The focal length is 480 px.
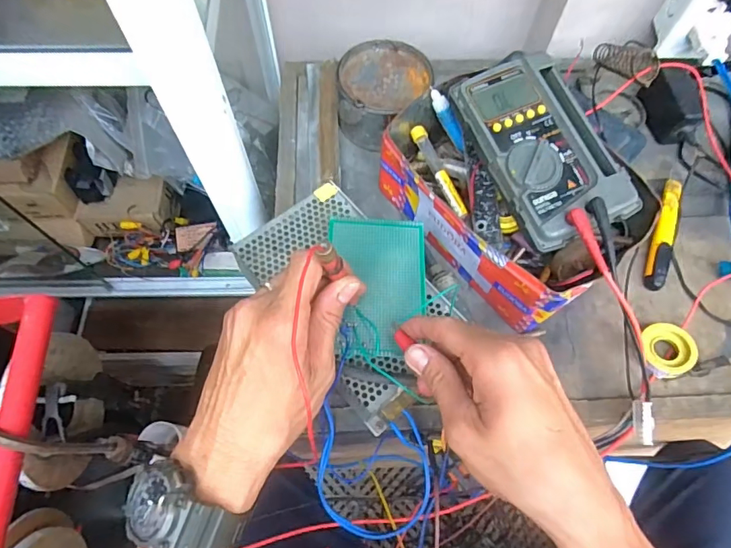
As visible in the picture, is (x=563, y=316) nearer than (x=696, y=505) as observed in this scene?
Yes

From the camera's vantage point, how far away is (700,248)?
0.491m

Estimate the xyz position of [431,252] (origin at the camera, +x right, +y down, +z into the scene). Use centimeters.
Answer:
(6.6, -2.2, 47.5)

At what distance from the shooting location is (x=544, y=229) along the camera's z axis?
0.389m

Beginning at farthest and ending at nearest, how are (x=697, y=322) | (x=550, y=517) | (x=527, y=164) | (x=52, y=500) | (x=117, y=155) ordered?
(x=117, y=155) > (x=52, y=500) > (x=697, y=322) > (x=527, y=164) > (x=550, y=517)

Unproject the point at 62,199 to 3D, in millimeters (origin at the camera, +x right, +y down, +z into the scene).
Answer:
(-459, -113, 726)

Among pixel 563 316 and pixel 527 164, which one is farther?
pixel 563 316

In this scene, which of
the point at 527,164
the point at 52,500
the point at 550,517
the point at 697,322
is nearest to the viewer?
the point at 550,517

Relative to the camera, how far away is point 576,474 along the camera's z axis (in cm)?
25.9

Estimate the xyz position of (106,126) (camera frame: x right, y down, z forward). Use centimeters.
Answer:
(-35.1, -19.9, 64.8)

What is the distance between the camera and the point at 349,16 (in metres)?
0.656

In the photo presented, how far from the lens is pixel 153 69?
0.340 meters

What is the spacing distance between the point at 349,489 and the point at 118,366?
2.425ft

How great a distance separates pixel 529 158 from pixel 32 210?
71.4cm

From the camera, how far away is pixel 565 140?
0.410 metres

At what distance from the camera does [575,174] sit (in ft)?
1.325

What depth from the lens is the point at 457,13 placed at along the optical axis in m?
0.662

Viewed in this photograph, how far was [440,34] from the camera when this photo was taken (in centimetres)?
68.0

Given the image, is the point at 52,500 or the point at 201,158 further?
the point at 52,500

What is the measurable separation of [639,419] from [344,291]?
10.70 inches

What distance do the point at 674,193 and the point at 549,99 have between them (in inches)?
7.49

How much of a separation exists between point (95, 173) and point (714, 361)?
2.642 feet

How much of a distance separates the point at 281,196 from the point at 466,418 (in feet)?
1.021
